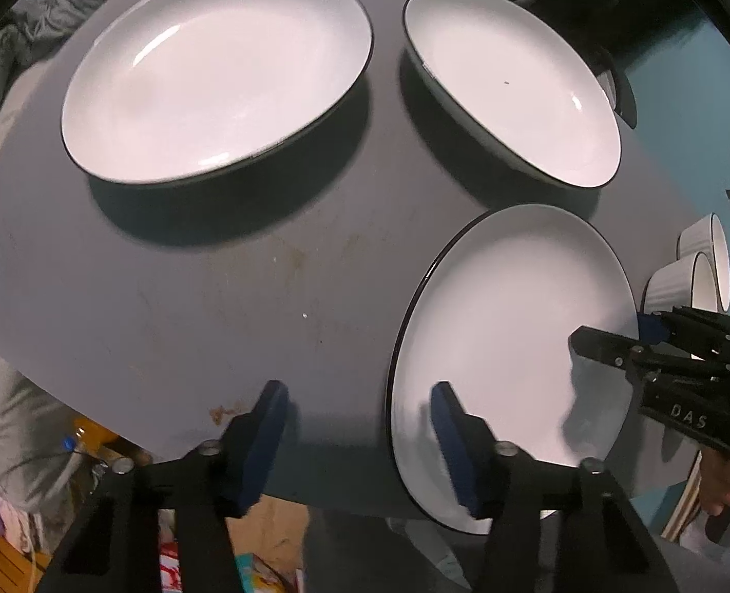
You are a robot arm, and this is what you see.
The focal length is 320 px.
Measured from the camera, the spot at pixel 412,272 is 6.1 inches away.
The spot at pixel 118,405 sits 4.7 inches from the camera.
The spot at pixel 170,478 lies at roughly 2.4 inches from the camera.
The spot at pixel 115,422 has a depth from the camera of 4.7 inches.
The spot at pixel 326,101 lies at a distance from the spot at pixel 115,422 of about 7.6 inches.
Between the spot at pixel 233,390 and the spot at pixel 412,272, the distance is 4.1 inches.
